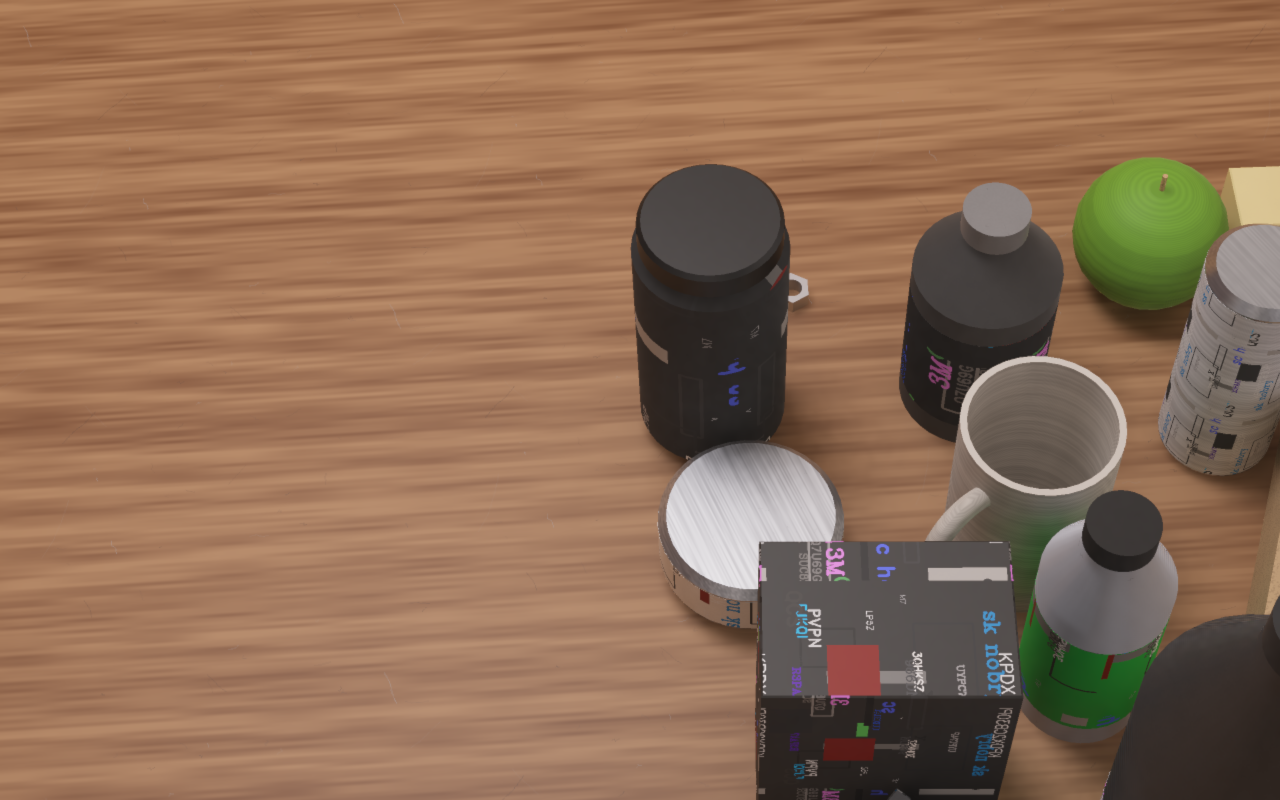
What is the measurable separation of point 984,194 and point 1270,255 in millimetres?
125

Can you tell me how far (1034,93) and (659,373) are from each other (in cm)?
30.7

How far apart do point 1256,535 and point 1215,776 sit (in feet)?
1.162

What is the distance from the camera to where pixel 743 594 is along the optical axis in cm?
98.3

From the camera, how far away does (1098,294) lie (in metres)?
1.107

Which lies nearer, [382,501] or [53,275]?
[382,501]

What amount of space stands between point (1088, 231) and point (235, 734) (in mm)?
467

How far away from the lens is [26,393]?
109.6cm

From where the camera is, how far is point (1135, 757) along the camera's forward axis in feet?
2.383

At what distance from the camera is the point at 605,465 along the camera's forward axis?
1.061m

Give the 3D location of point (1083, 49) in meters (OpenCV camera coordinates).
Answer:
(0.241, -0.190, 1.196)

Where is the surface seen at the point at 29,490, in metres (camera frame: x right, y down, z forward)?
(-0.295, 0.044, 1.065)

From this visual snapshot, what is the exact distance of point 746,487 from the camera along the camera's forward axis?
3.317ft

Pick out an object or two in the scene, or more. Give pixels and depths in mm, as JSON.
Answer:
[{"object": "jar", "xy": [710, 308], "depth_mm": 949}, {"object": "box", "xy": [885, 669], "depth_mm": 820}]

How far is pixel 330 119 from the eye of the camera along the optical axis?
1.187 metres

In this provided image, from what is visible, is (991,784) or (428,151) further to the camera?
(428,151)

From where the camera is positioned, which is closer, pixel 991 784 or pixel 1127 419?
pixel 991 784

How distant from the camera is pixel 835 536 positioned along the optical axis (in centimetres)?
99.7
